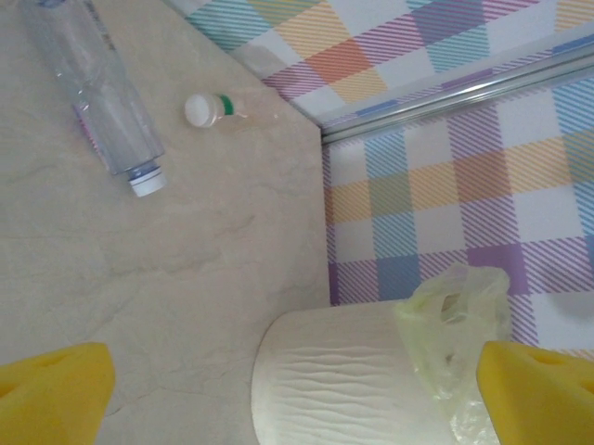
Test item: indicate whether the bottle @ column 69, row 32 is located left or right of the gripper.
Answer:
Left
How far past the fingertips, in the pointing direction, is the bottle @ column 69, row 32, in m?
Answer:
0.279m
